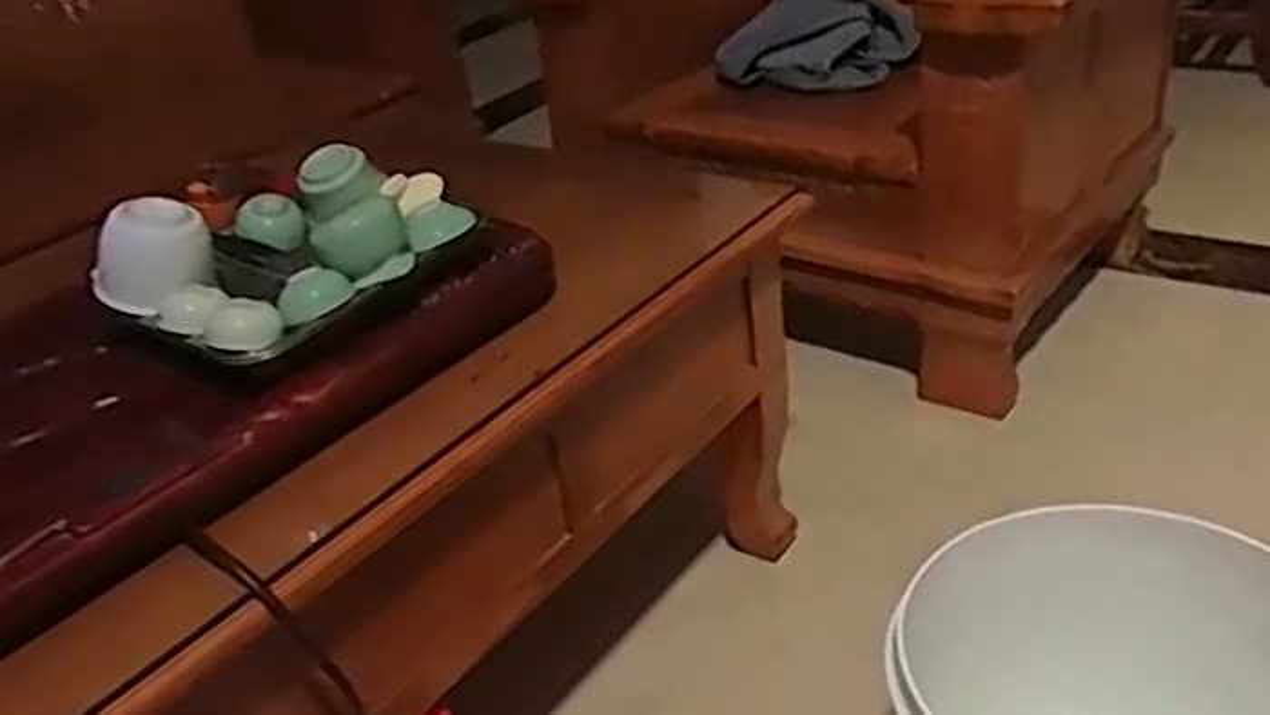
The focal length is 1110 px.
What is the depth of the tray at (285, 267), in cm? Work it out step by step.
Edge pixels: (109, 307), (468, 208)
Physical span ≈ 34.2 cm
Apparent span = √((468 - 109)² + (307 - 208)²) = 372 px
Distance = focal length · physical span / apparent span = 1110 · 34.2 / 372 = 102.0 cm
